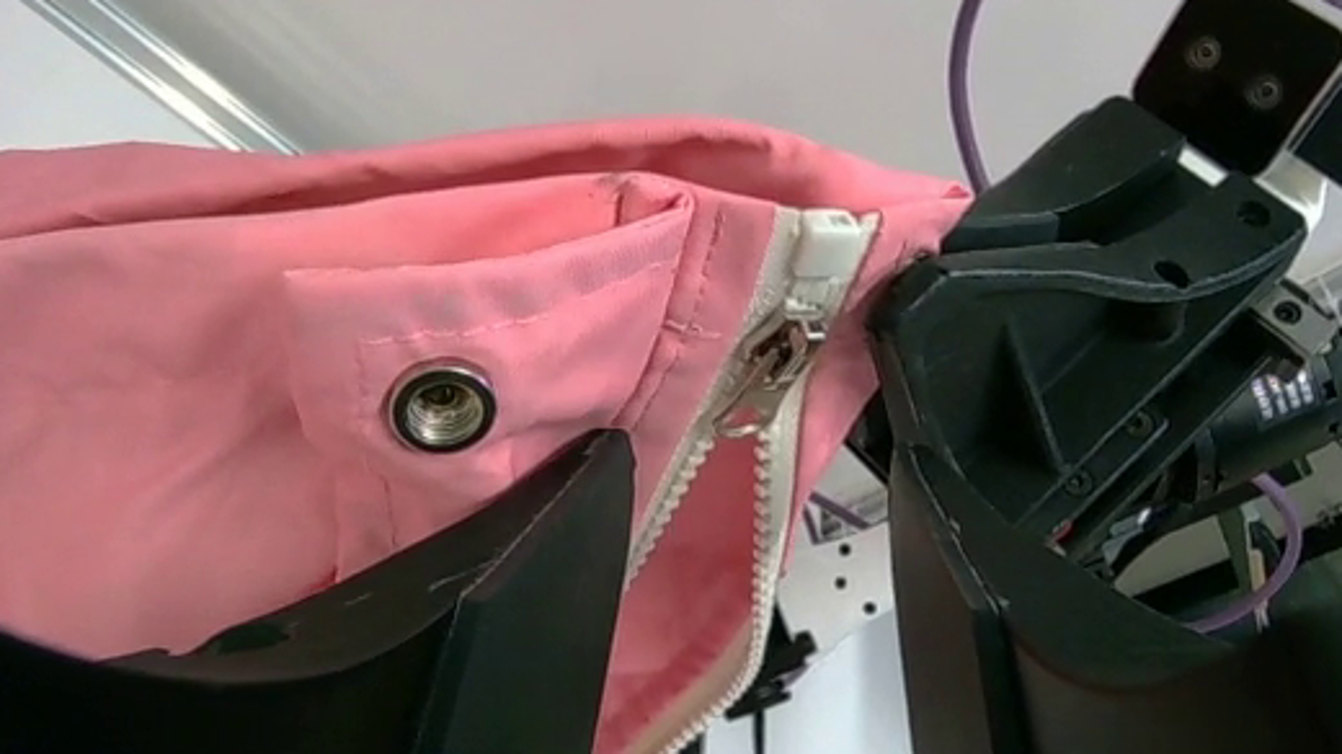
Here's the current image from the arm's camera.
I'd like to know the width of the metal snap. Round it.
around 1 cm
Estimate the true distance between the zipper slider at pixel (780, 352) and the white zipper tape at pixel (772, 466). Round it.
around 2 cm
Pick the farther one: the metal snap or the zipper slider.
the zipper slider
